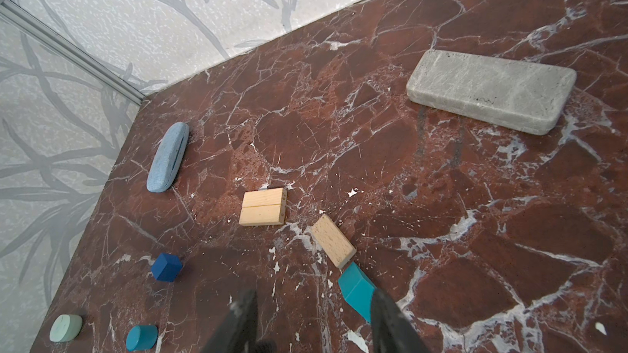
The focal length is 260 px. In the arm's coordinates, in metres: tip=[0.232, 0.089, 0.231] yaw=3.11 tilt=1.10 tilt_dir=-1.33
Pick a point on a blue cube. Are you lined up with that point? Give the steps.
Blue cube: at (167, 265)
Spot straight below the gripper: (413, 317)
Offset right in the image ≈ -0.363 m
Offset up in the image ≈ 0.076 m
Image right, in the arm's axes = (cos(yaw), sin(yaw)) = (cos(3.11), sin(3.11)) = (-1.000, 0.032)
Image up, in the arm's axes = (-sin(yaw), cos(yaw)) = (-0.032, -1.000)
Move = offset right * image right + offset up * image up = -0.363 * (-1.000, 0.032) + 0.076 * (-0.032, -1.000) = (0.361, -0.088) m
Target = tip + move = (0.232, 0.089) + (0.361, -0.088) = (0.593, 0.001) m
Distance to move = sqrt(0.361^2 + (-0.088)^2) = 0.372 m
Lined up (within 0.02 m)? 0.372 >= 0.02, so no
